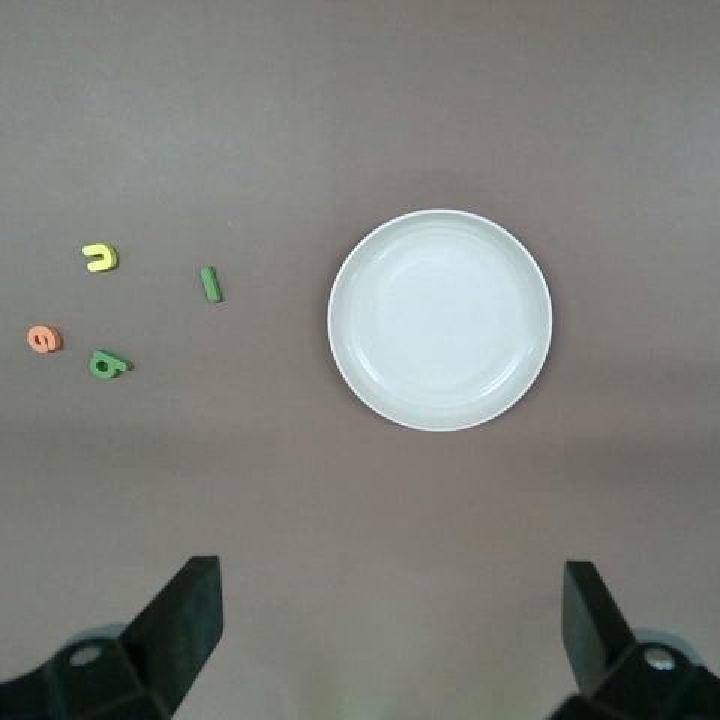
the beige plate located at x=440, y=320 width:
20.0 cm
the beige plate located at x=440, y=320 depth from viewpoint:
53.5 cm
